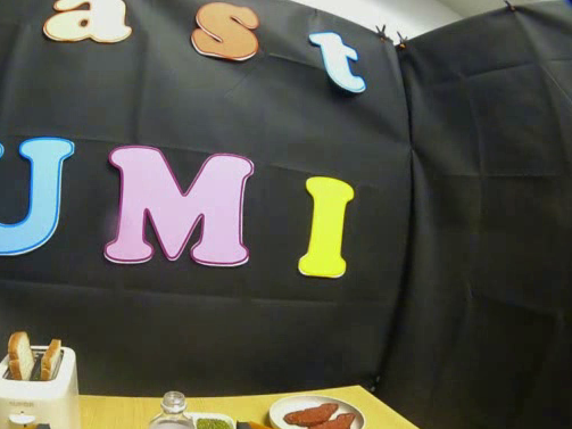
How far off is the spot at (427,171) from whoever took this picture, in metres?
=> roughly 1.280 metres
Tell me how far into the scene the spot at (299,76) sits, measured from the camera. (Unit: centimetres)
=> roughly 111.2 centimetres
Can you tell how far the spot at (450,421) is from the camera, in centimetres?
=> roughly 94.5 centimetres
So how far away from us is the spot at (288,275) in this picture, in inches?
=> roughly 38.3 inches
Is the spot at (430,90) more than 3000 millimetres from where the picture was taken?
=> no
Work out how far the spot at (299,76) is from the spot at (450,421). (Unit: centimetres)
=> roughly 129.9 centimetres
